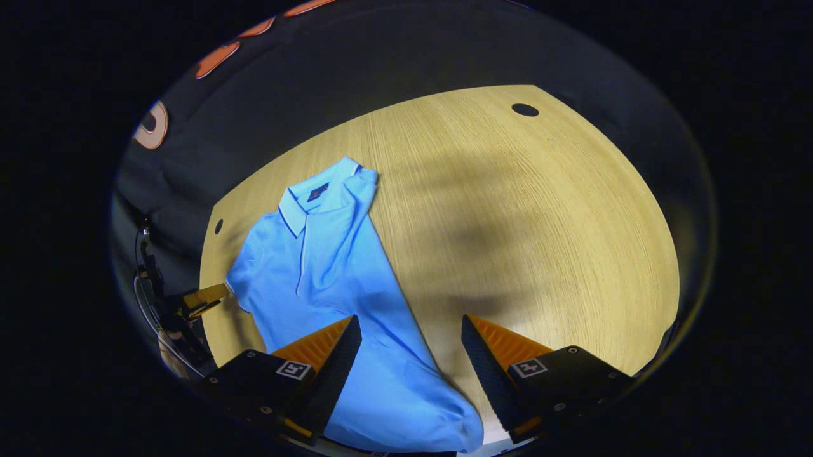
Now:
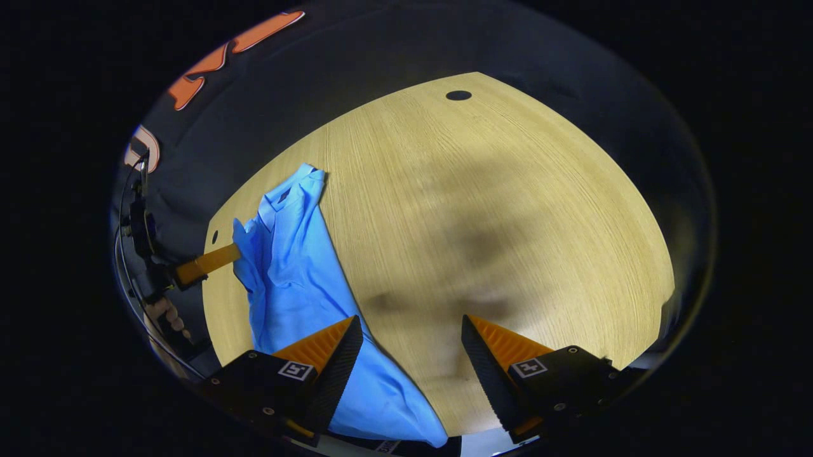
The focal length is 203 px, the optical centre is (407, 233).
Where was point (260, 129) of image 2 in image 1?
[291, 109]
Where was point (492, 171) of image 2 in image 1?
[570, 207]
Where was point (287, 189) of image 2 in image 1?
[321, 185]
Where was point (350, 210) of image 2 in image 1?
[415, 228]
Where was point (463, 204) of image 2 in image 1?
[547, 241]
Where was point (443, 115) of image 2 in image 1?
[515, 130]
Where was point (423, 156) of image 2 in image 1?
[502, 176]
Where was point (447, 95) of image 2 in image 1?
[513, 108]
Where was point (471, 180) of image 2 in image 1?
[553, 215]
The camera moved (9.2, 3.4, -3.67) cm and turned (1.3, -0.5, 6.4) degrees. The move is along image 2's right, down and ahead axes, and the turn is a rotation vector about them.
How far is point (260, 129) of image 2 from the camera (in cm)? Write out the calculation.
In image 1: (291, 109)
Lens distortion: too large to triangulate
Depth by eye ≈ 33.2 cm
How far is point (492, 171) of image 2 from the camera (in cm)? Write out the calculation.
In image 1: (570, 207)
Lens distortion: too large to triangulate
Depth by eye ≈ 22.6 cm
